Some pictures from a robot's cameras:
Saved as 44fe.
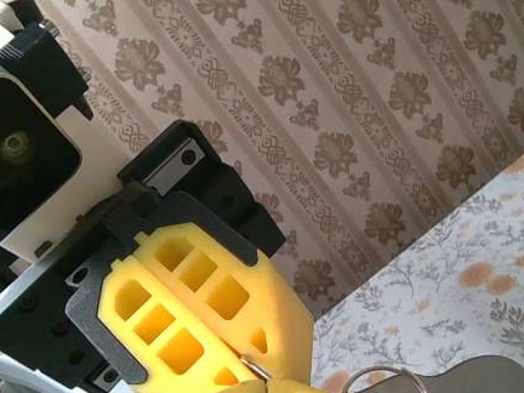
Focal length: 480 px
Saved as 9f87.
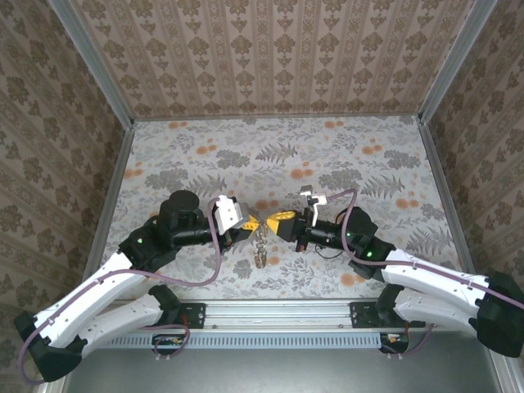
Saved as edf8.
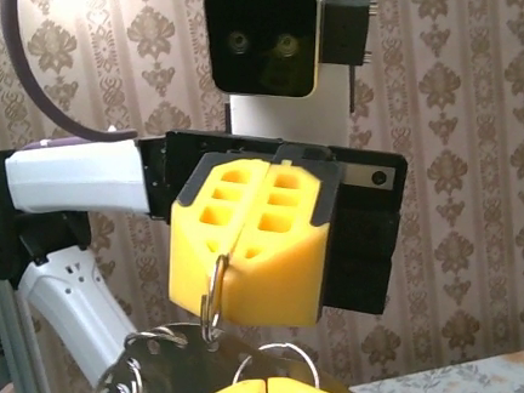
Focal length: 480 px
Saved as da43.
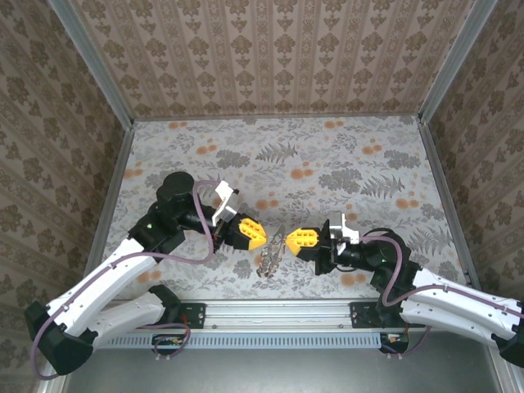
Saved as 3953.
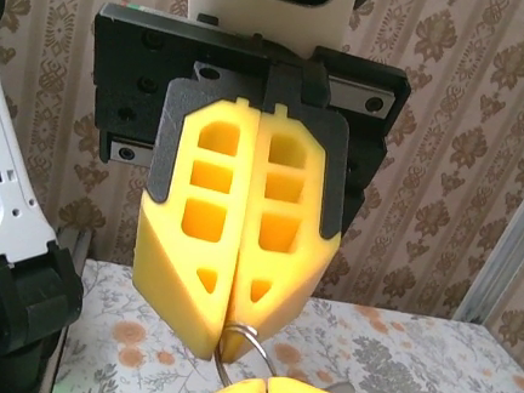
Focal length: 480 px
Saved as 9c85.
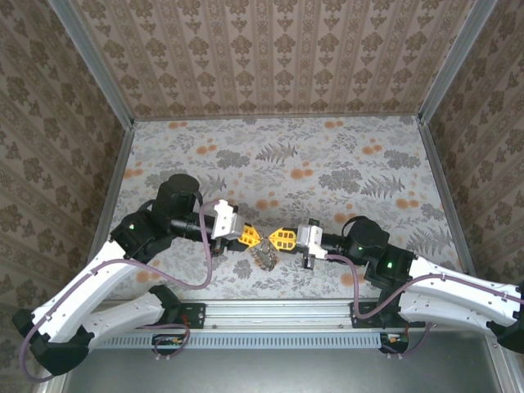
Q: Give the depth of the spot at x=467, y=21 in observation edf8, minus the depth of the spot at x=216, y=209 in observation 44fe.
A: 0.550 meters
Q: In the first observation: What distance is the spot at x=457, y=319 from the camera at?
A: around 0.491 meters
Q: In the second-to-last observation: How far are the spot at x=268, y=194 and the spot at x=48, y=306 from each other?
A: around 0.308 meters
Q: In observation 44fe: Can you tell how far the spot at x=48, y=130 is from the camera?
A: around 0.132 meters
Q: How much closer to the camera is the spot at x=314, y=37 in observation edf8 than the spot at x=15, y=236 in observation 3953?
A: 0.191 meters
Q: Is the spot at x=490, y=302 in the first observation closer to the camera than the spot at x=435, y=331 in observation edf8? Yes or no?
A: yes
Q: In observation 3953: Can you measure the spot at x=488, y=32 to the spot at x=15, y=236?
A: around 0.684 meters
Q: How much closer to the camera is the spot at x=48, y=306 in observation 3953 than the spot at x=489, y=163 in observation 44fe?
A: 0.379 meters
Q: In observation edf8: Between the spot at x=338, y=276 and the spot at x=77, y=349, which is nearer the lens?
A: the spot at x=338, y=276
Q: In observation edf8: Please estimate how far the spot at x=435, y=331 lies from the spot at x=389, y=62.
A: around 0.448 meters
